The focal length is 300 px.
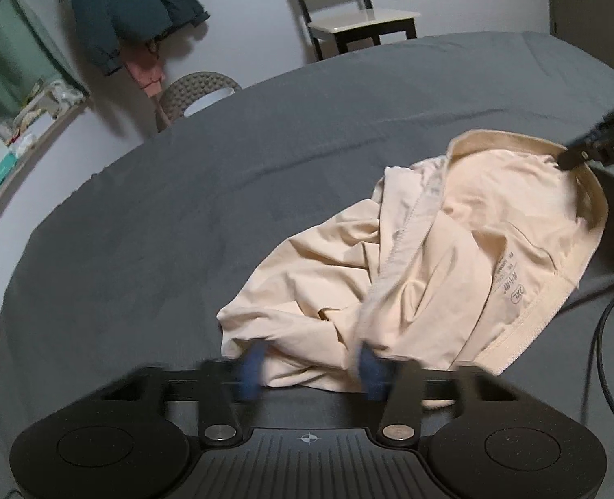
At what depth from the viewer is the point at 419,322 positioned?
144 millimetres

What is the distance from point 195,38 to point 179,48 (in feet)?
0.300

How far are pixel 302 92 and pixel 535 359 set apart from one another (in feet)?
1.461

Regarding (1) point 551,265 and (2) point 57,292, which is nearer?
(1) point 551,265

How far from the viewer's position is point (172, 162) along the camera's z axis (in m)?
0.404

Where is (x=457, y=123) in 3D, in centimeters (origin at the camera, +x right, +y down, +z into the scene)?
(16.8, -14.4, 28.9)

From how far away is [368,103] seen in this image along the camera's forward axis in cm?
35.6

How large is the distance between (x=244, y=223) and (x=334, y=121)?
0.574 ft

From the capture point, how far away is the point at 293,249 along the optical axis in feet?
0.727

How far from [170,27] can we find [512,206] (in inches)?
55.23

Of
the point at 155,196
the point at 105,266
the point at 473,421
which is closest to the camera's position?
the point at 473,421

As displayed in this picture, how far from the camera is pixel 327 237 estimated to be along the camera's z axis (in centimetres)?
21.4

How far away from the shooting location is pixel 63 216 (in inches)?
17.61

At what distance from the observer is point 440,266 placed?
15.8 cm

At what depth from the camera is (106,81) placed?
1.026m

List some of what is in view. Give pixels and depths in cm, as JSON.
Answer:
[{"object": "grey sheet", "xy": [188, 193], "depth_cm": 33.6}, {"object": "crumpled beige garment", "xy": [411, 266], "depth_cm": 16.4}]

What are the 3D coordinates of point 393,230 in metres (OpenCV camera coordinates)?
(0.055, -0.013, 0.188)
